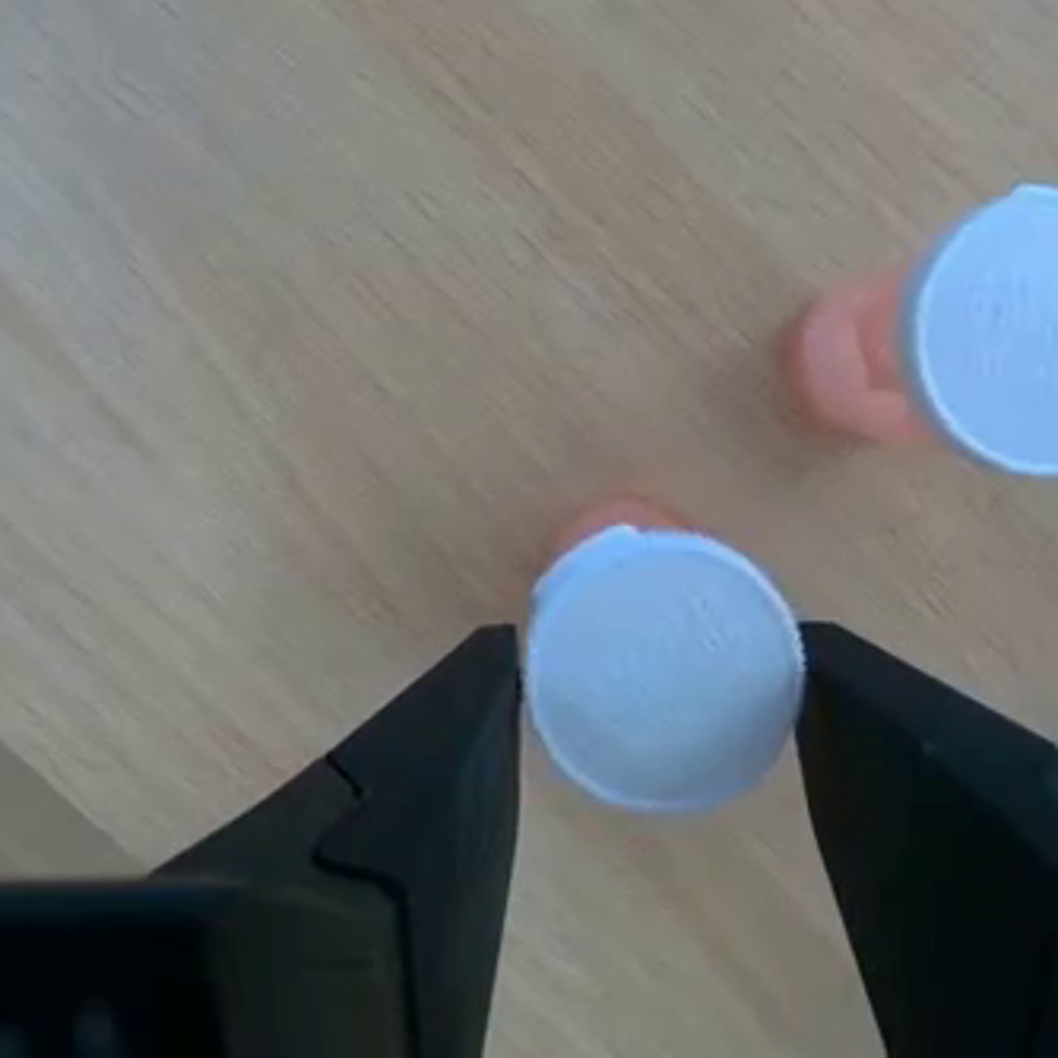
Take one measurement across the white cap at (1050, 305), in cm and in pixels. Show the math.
Physical size ~ 2.6 cm
Endpoints: (1050, 188), (1050, 473)
Apparent size = 473 - 188 = 285 px
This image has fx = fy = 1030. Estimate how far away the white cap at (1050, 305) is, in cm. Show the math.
Depth = focal length * physical size / apparent size = 1030 * 2.6 / 285 = 9.4 cm
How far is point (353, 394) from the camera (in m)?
0.151
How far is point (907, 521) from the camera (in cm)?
15.5
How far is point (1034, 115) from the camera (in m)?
0.149
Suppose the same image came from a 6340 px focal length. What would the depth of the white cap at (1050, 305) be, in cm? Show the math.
Depth = focal length * physical size / apparent size = 6340 * 2.6 / 285 = 57.8 cm
